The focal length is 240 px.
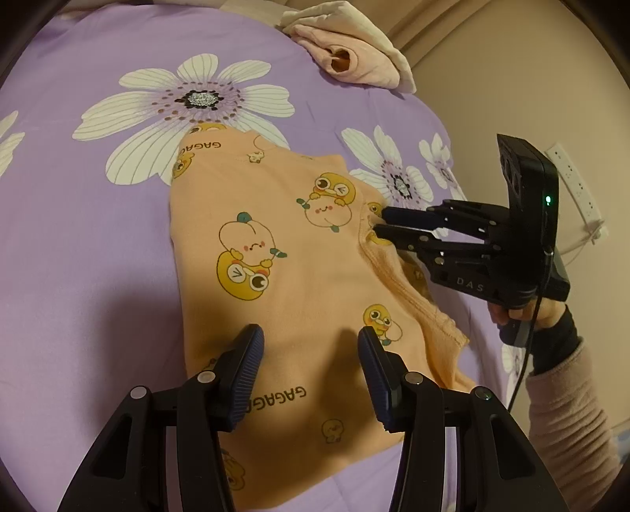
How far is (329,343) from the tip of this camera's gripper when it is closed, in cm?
1.1

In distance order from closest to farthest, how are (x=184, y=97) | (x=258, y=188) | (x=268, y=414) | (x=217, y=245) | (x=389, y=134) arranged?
(x=268, y=414) → (x=217, y=245) → (x=258, y=188) → (x=184, y=97) → (x=389, y=134)

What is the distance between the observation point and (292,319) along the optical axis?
5.10 inches

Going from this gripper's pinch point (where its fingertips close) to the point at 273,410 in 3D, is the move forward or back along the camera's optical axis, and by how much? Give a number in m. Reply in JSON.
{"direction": "back", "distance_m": 0.028}

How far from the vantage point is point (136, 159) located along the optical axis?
5.24 inches

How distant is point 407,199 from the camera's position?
0.319 m

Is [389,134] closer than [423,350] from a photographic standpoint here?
No

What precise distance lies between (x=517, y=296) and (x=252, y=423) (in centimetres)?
17.9

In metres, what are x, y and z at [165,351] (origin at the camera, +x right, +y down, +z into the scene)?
(-0.077, 0.042, 0.104)

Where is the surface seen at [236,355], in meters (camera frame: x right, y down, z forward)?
(-0.031, 0.035, 0.091)

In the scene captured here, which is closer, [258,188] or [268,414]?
[268,414]

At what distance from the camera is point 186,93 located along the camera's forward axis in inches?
7.24

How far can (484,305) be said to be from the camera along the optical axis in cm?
34.8

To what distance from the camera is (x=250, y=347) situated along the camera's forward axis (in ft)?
0.324

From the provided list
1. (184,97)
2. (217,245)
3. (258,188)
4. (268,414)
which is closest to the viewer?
(268,414)

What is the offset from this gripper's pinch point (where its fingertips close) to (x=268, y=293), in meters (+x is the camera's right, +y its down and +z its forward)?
(-0.024, -0.022, -0.002)

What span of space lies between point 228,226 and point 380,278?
0.111 metres

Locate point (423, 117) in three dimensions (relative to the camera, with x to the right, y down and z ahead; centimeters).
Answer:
(29.3, -40.8, 50.7)

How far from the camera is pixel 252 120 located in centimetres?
21.9

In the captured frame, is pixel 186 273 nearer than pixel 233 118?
Yes

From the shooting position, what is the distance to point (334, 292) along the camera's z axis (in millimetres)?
152

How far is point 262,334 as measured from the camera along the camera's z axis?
0.115m

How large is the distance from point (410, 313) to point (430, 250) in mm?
49

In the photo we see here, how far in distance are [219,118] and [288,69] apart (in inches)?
7.16

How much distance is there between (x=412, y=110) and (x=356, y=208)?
19.30 inches

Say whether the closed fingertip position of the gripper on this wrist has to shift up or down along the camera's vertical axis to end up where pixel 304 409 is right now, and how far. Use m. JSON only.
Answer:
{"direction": "down", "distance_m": 0.036}

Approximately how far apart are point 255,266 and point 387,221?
14.2 centimetres
